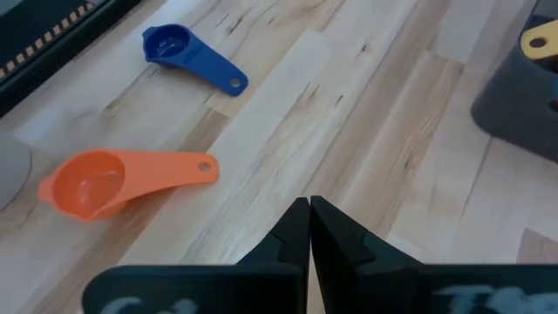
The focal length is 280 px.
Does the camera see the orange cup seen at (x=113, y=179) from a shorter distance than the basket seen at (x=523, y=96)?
No
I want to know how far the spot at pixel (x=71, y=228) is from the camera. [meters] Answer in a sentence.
The spot at pixel (x=71, y=228) lies at roughly 0.244 m from the camera.
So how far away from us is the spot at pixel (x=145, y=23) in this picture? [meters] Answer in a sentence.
Relative to the camera, the spot at pixel (x=145, y=23) sits at a depth of 0.357 m.
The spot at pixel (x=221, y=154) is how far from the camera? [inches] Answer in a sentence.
Looking through the camera, the spot at pixel (x=221, y=154) is about 10.4 in away.
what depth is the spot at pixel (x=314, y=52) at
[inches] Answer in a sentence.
Seen from the camera, the spot at pixel (x=314, y=52) lies at a depth of 12.4 in.
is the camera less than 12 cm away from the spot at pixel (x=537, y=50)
No
